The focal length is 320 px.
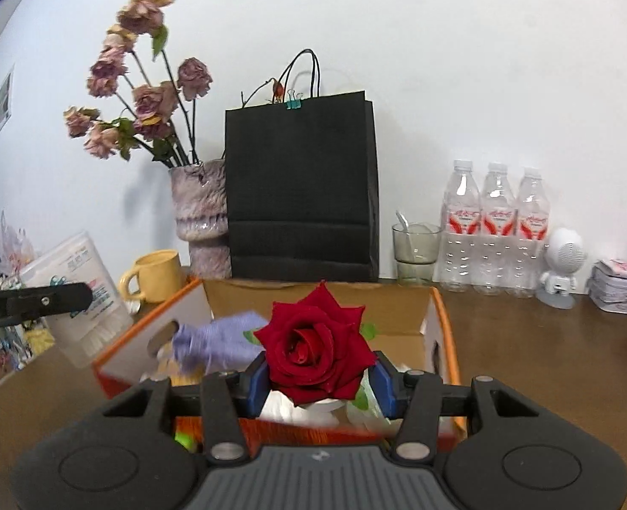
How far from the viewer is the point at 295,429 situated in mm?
186

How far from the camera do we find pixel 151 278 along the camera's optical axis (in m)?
0.53

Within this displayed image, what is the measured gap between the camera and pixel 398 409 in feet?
0.29

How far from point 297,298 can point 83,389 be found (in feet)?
1.05

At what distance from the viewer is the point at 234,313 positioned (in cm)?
45.1

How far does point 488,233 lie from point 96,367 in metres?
0.56

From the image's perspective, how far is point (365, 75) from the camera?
19.56 inches

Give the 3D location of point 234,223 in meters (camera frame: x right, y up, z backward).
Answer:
(-0.138, 0.056, -0.543)

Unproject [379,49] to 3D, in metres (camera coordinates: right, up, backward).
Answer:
(0.114, 0.372, -0.470)

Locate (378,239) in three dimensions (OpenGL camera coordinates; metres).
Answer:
(0.113, 0.028, -0.543)

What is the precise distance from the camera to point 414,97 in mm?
481

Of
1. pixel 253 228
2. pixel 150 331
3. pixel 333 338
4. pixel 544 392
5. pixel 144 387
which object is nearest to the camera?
pixel 144 387

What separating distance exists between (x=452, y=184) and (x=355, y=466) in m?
0.51

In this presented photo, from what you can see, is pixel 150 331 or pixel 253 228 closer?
pixel 150 331

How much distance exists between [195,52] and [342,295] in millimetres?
631

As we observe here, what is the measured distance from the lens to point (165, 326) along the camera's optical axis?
0.36 m

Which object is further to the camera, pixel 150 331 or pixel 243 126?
pixel 243 126

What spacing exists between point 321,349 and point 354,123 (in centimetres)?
38.1

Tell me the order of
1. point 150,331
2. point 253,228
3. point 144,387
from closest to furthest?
point 144,387 → point 150,331 → point 253,228

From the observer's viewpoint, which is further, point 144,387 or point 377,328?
point 377,328

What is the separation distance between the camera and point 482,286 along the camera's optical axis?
50.1 centimetres

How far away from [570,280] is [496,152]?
261 mm

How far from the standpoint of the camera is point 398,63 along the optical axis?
46.8cm
